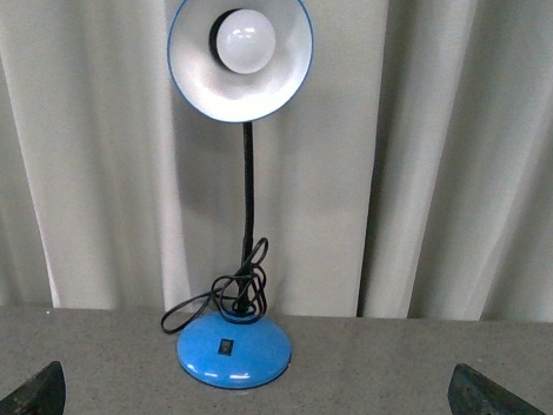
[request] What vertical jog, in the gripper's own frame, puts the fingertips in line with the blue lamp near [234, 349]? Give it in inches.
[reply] The gripper's vertical error to the blue lamp near [234, 349], expressed in its own frame, is 10.9 in down.
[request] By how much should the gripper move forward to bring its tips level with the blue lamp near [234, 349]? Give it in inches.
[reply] The approach depth from the fingertips to the blue lamp near [234, 349] is about 13.5 in.
